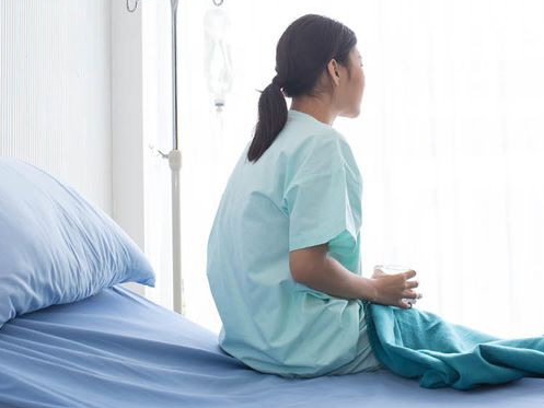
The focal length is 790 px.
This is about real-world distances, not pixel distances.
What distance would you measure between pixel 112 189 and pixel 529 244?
4.91ft

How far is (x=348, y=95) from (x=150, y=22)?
5.60 ft

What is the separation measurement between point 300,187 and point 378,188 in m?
1.66

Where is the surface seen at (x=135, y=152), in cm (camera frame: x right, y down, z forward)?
(-48, -18, 281)

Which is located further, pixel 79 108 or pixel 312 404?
pixel 79 108

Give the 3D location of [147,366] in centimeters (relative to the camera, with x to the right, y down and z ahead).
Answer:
(-18, 24, 118)

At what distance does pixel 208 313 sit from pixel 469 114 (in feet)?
4.03

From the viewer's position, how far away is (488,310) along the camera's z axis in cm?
278

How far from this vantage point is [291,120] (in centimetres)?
139

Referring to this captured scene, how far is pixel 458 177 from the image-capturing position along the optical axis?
111 inches

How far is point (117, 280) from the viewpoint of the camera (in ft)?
4.77

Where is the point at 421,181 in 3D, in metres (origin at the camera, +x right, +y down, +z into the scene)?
(0.54, -0.08, 2.83)

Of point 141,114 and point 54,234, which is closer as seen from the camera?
point 54,234

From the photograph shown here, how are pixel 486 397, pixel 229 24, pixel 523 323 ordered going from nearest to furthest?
pixel 486 397
pixel 229 24
pixel 523 323

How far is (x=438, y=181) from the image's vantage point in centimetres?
282

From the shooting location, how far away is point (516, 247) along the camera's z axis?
276cm

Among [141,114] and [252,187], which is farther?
[141,114]

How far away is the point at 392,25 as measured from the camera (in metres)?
2.87

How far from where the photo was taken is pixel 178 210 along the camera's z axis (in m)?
2.30

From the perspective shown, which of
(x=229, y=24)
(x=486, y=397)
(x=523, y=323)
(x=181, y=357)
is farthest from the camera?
(x=523, y=323)

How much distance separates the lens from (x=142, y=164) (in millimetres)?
2813

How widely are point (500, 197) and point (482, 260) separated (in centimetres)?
24

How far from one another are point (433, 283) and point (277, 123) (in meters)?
1.60
